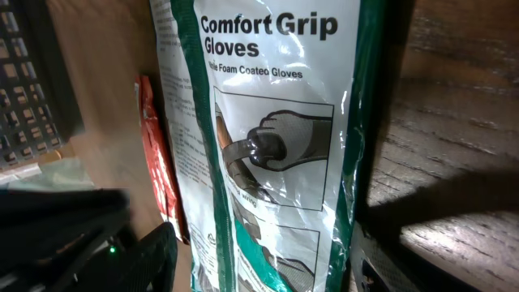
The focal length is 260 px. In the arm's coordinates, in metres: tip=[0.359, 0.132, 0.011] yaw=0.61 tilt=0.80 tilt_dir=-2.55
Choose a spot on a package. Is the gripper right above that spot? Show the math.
Package: pixel (263, 248)
Where the gripper would land: (274, 229)
Gap right in the picture ≈ -0.005 m
Gap up in the picture ≈ -0.015 m
Picture right, in the arm's axes = (cos(yaw), sin(yaw)) = (cos(0.61), sin(0.61)) = (0.820, 0.573)
Picture up, in the arm's axes = (-sin(yaw), cos(yaw)) = (-0.573, 0.820)
Move = gap right × picture right + gap up × picture up = -0.005 × (0.820, 0.573) + (-0.015) × (-0.573, 0.820) = (0.004, -0.015) m
Goal = tip + move = (0.359, 0.132) + (0.004, -0.015) = (0.363, 0.117) m
Length of the move = √(0.004² + (-0.015)²) = 0.016 m
Lined up (within 0.02 m)? 0.016 < 0.02, so yes
